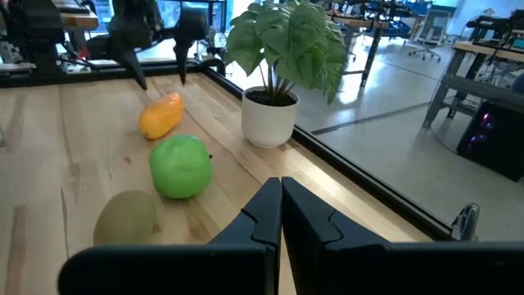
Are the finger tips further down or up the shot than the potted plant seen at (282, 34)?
down
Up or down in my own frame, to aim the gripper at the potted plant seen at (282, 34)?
up
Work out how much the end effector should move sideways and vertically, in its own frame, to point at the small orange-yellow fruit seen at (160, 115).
0.175 meters to the left and 0.052 meters down
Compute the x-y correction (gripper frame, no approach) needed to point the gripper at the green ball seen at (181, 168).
0.099 meters to the left and 0.072 meters down
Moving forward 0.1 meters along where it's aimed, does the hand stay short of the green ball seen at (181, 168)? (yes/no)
yes
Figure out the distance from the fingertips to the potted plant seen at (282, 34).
roughly 0.259 meters
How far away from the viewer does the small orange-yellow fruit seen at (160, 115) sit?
roughly 0.438 meters
